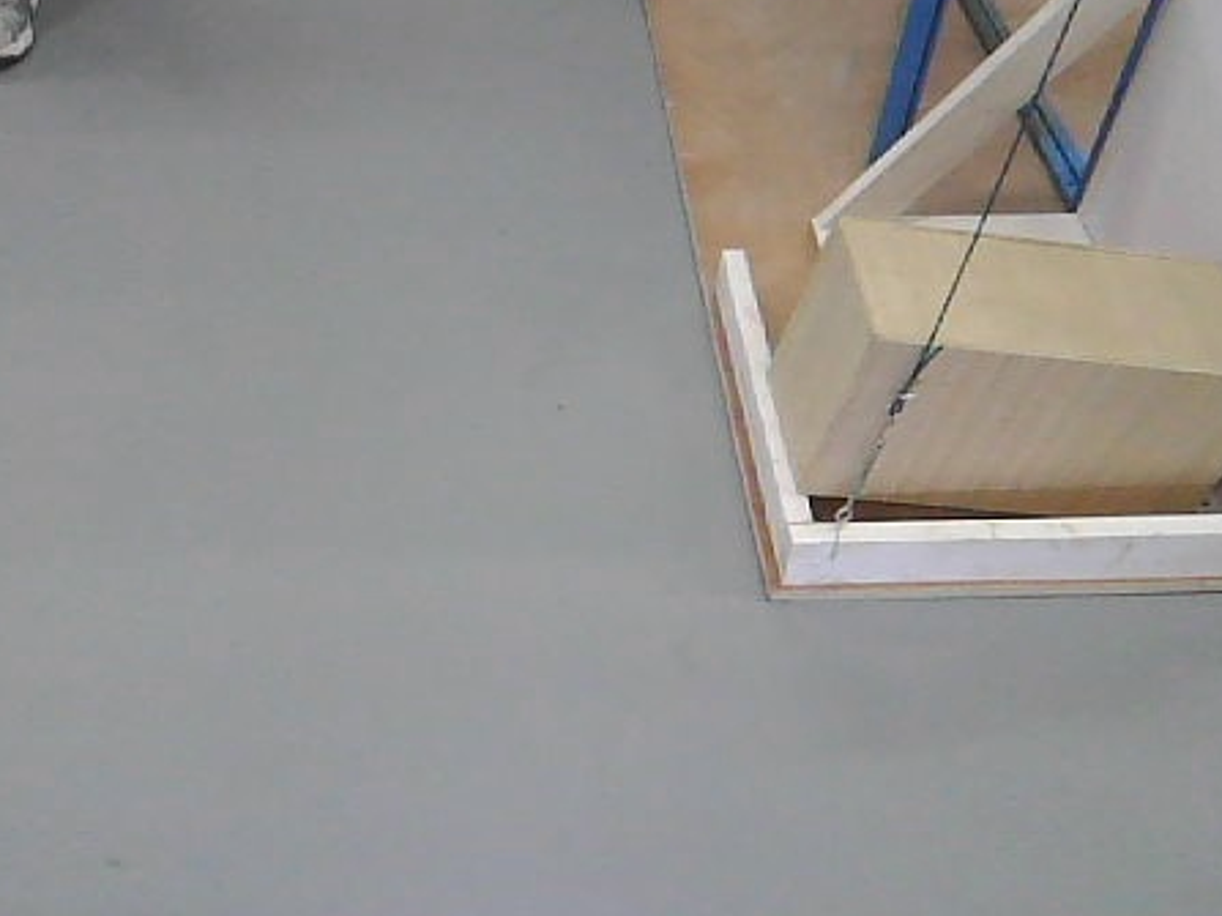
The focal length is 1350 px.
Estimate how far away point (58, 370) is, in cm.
192.1
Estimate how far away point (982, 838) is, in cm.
142.2
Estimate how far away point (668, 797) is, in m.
1.44
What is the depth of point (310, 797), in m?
1.45
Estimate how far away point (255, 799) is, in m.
1.45
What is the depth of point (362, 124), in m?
2.30
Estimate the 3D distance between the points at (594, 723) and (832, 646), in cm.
29.8
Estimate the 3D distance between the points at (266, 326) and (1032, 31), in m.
1.12
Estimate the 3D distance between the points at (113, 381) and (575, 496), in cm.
67.7
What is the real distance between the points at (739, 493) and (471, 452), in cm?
35.4
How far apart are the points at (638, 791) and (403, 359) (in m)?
0.76
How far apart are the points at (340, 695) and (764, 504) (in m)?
0.56
